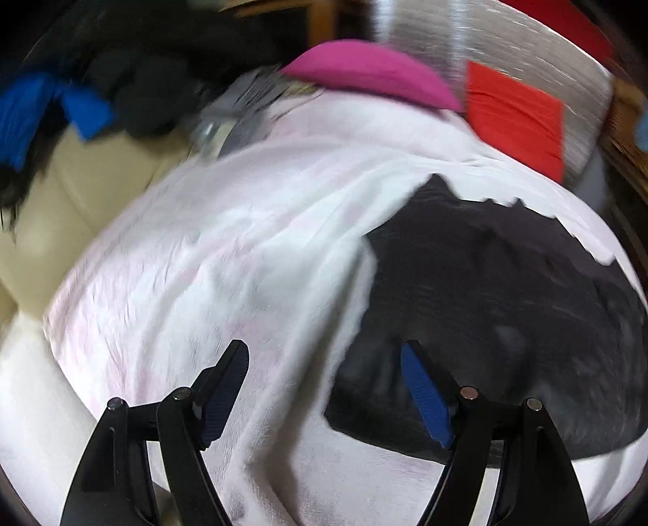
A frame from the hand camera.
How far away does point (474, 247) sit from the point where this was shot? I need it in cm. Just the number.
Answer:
19.4
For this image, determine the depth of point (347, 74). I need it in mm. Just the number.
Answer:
413
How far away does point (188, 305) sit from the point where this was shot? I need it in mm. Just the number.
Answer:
231
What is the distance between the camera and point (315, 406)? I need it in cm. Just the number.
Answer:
17.5
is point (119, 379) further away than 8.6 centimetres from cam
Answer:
yes
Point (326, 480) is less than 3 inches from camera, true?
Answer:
no
